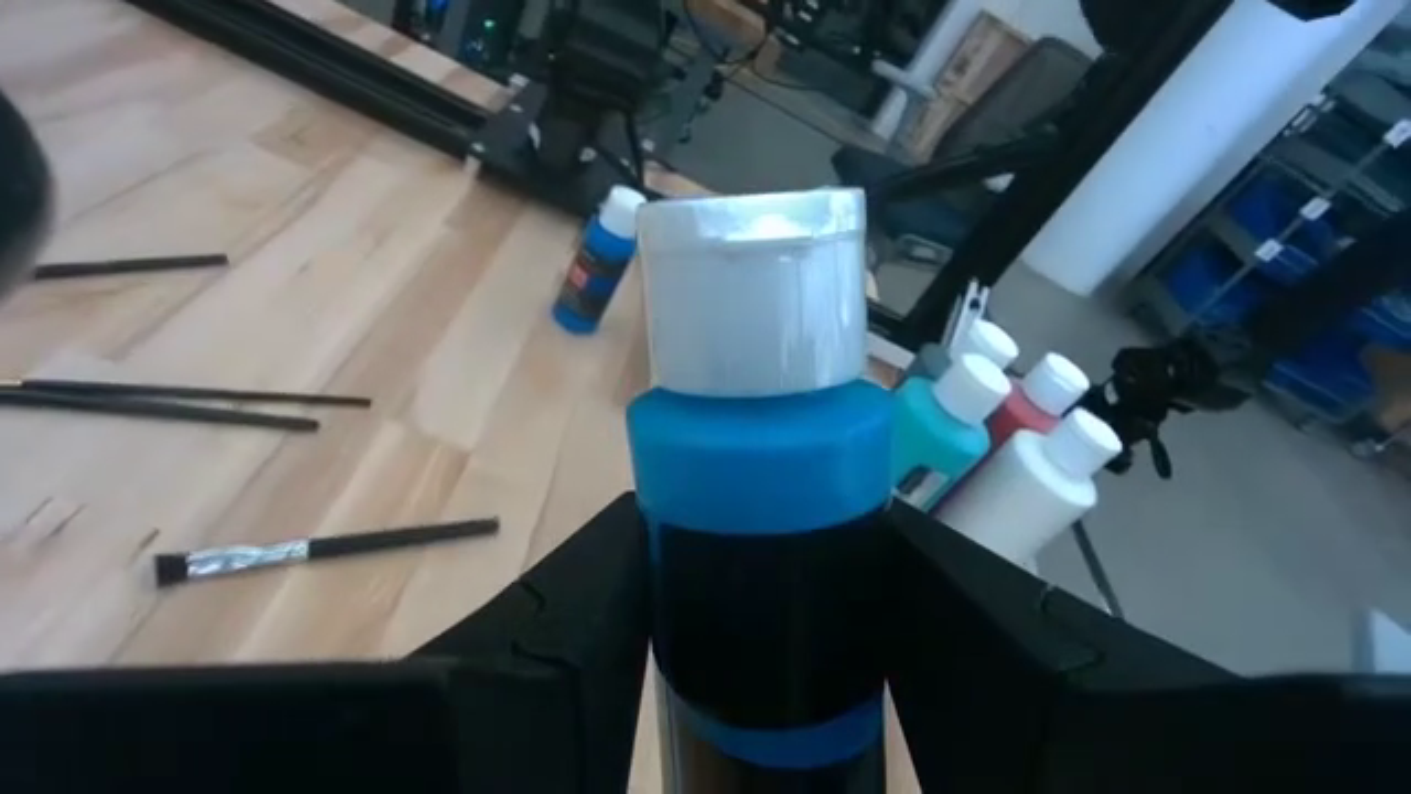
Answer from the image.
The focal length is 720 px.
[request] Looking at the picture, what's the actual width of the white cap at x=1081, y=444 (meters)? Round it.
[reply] 0.03m wide.
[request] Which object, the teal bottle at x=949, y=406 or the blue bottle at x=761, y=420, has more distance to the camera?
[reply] It's the teal bottle.
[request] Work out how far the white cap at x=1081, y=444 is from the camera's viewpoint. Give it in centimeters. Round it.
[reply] Maybe 34cm.
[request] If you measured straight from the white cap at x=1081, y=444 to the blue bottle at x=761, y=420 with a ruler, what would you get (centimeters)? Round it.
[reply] I get 31cm.
